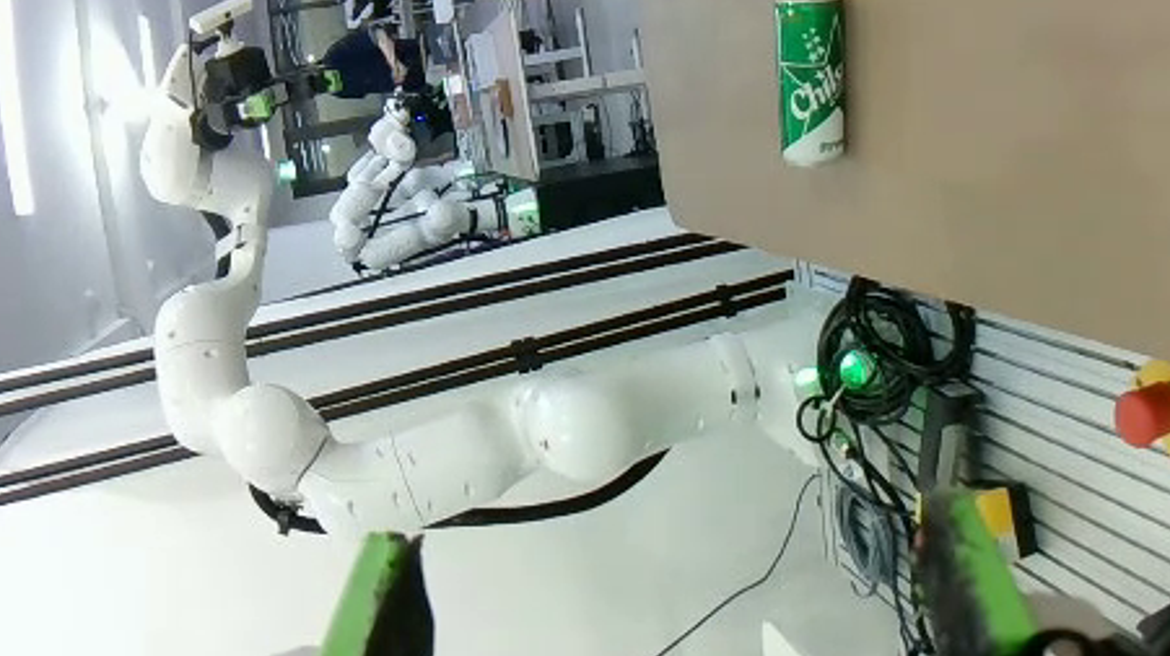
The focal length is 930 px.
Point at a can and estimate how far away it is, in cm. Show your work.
Position in the image: (808, 16)
Opposite edges: (778, 80), (843, 77)
Size in the image = sqrt((843 - 778)^2 + (80 - 77)^2) = 65 px
True size: about 5.1 cm
Distance = focal length * true size / size in the image = 930 * 5.1 / 65 = 73.0 cm
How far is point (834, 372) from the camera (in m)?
1.027
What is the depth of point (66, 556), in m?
1.526
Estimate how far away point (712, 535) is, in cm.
205.4
